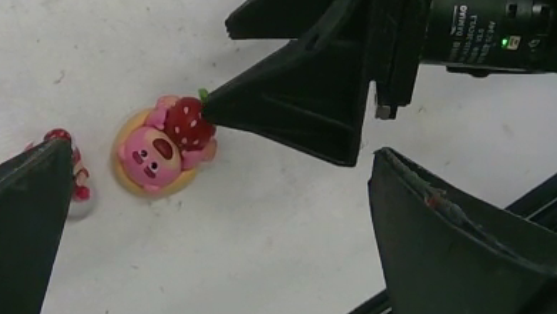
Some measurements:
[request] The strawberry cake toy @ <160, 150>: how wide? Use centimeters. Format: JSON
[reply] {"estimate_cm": 6.0}
